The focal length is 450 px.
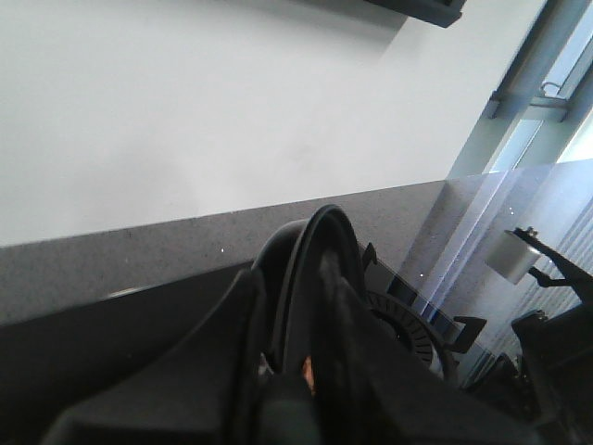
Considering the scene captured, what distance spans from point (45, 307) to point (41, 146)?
0.145m

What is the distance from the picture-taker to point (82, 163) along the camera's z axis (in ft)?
1.479

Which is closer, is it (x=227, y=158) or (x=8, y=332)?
(x=8, y=332)

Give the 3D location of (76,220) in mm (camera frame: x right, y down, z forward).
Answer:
(-235, 19, 487)

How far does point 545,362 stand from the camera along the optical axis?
25.3 cm

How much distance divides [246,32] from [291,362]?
41.9 cm

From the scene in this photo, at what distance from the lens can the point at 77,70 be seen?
396 millimetres

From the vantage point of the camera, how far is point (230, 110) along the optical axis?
531 mm

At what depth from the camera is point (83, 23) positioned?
377 millimetres

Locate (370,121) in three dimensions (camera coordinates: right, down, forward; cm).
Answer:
(11.7, -12.8, 72.7)

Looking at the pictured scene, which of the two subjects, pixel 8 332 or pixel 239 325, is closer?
pixel 239 325

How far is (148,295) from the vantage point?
463mm

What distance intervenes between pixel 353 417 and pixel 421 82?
2.444 feet

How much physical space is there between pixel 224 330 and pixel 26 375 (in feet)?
1.109

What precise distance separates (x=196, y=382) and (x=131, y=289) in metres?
0.430

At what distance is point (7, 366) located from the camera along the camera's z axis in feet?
1.138

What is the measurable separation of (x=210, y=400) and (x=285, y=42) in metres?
0.507

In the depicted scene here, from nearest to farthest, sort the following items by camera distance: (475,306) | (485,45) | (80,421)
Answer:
(80,421) → (475,306) → (485,45)

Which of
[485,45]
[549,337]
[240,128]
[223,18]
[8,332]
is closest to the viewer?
[549,337]

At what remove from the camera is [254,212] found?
2.213 feet

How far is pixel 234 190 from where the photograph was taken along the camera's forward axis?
621 millimetres

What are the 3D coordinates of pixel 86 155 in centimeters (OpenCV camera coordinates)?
(-20.6, -4.6, 44.8)
